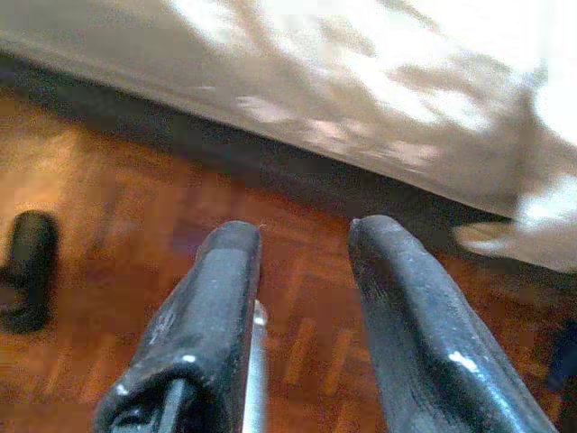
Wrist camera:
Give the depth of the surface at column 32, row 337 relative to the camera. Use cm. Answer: About 64.9 centimeters.
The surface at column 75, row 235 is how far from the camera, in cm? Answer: Somewhere near 65.5 centimeters.
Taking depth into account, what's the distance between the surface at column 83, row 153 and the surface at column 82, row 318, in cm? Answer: My estimate is 30.5 centimeters.
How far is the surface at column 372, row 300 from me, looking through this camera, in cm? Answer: Roughly 8.1 centimeters.
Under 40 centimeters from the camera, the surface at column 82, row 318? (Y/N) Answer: N
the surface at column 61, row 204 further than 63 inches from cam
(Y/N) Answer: N
